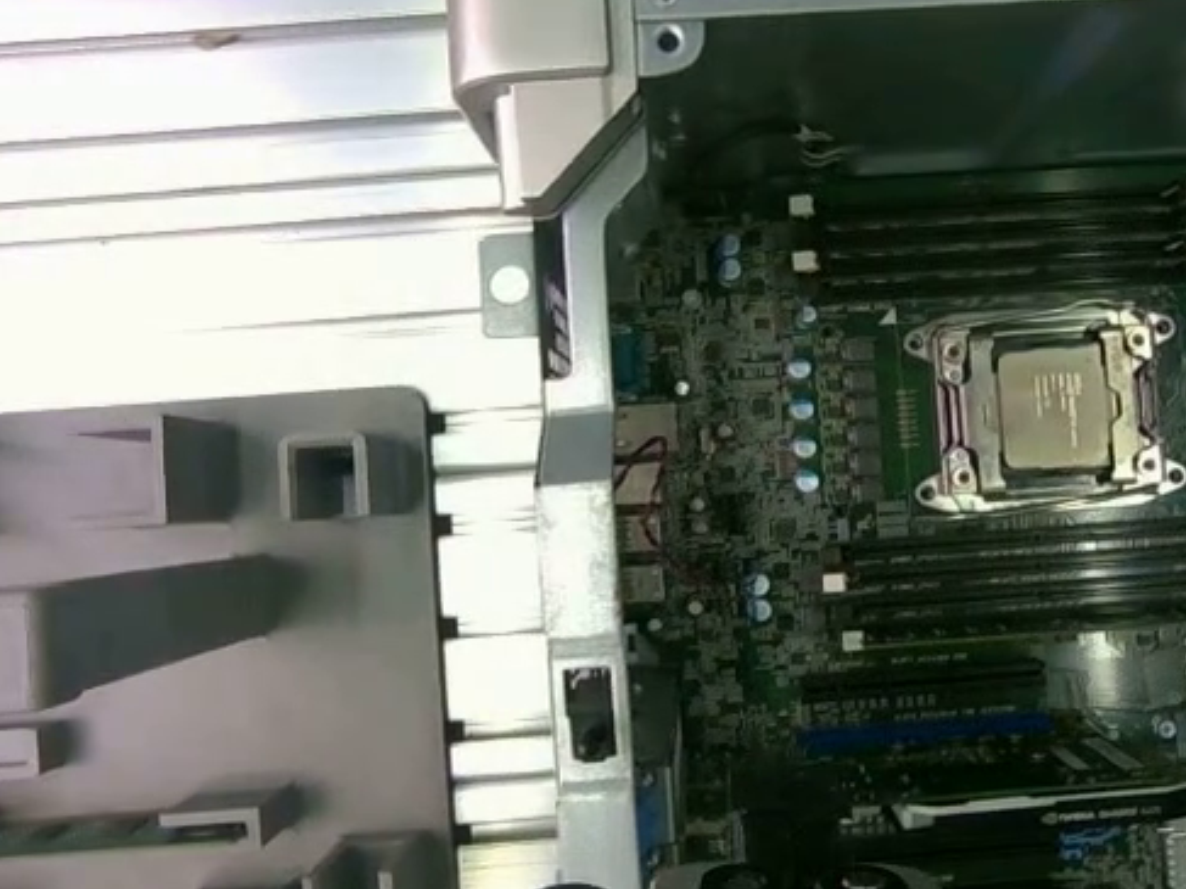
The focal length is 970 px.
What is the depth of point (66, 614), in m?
0.236
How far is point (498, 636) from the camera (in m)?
0.371
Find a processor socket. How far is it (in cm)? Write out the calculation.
Location: (1045, 393)
Edge pixels: (939, 416), (1155, 399)
Size in the image = √((1155 − 939)² + (416 − 399)²) = 217 px
Actual size ≈ 8.1 cm
Depth = focal length × actual size / size in the image = 970 × 8.1 / 217 = 36.2 cm
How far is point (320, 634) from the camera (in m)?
0.365
